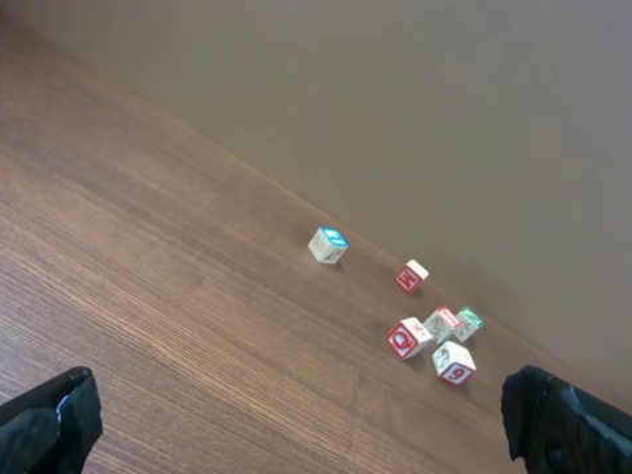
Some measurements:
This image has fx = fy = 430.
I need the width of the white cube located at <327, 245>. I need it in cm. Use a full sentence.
In reality, the white cube located at <327, 245> is 3.7 cm wide.
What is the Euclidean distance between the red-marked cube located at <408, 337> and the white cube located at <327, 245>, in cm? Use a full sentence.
In the real scene, the red-marked cube located at <408, 337> and the white cube located at <327, 245> are separated by 13.9 cm, point to point.
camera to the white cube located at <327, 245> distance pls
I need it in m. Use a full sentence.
The white cube located at <327, 245> is at a depth of 0.501 m.
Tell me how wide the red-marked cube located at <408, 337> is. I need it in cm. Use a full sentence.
The real width of the red-marked cube located at <408, 337> is roughly 3.8 cm.
